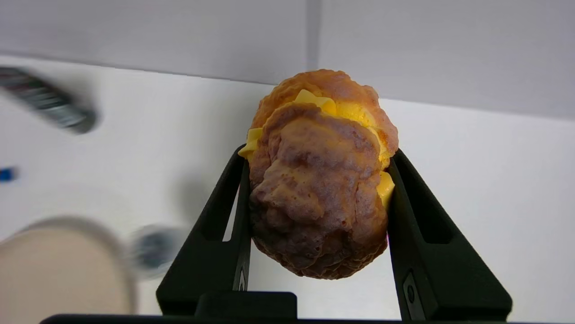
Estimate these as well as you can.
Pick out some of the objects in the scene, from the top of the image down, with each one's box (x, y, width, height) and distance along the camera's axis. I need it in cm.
- small blue object: [0, 168, 15, 14]; 39.2 cm
- small clear round container: [129, 225, 56, 53]; 36.0 cm
- beige round plate: [0, 226, 133, 98]; 35.2 cm
- small blue object: [137, 232, 37, 37]; 36.0 cm

